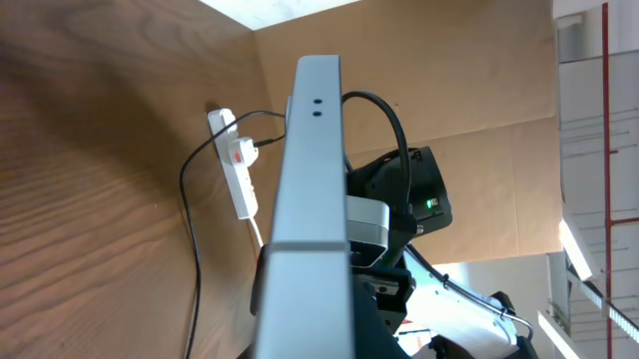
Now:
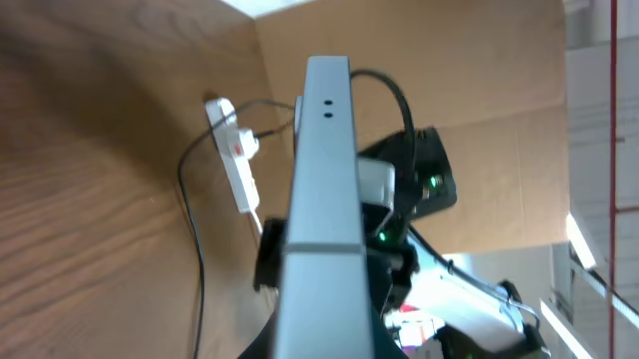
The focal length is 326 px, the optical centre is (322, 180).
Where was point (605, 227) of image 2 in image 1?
[601, 238]
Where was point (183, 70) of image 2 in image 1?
[187, 81]
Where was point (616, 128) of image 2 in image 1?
[610, 140]
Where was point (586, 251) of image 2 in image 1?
[582, 262]
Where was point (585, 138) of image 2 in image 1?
[580, 149]
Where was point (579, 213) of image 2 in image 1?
[574, 224]
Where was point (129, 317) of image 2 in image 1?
[132, 317]
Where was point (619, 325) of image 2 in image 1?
[616, 336]
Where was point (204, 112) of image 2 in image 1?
[206, 122]
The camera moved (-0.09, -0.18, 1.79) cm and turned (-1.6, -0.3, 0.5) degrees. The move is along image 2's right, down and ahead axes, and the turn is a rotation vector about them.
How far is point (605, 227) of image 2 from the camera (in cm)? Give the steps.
Same point in image 1: (601, 238)
Lens distortion: small
Without the rotation = (601, 238) rotated by (1.6, 0.3, -0.5) degrees = (603, 226)
Disparity in x = 603 - 605 = -2 px, too small to triangulate
Depth ≈ 312.2 cm
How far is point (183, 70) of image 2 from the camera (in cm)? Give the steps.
Same point in image 1: (187, 81)
Lens distortion: small
Without the rotation = (187, 81) rotated by (1.6, 0.3, -0.5) degrees = (187, 72)
Disparity in x = 187 - 183 = 4 px, too small to triangulate
Depth ≈ 50.0 cm
